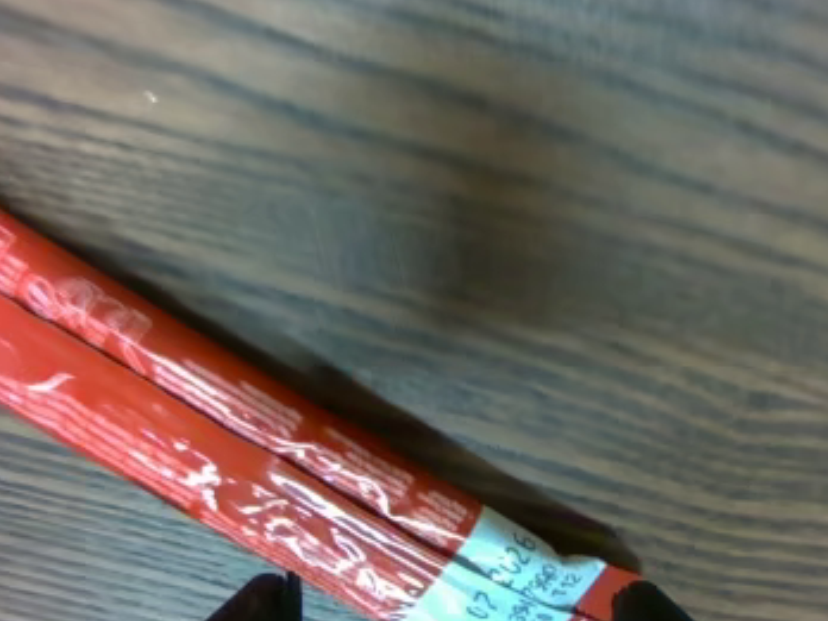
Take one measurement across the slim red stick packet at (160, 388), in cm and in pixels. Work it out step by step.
True size ≈ 2.7 cm
Edges: (115, 471), (192, 331)
Apparent size = sqrt((192 - 115)^2 + (471 - 331)^2) = 160 px
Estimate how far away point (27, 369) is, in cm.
12.0
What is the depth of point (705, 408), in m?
0.129
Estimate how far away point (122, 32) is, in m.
0.115
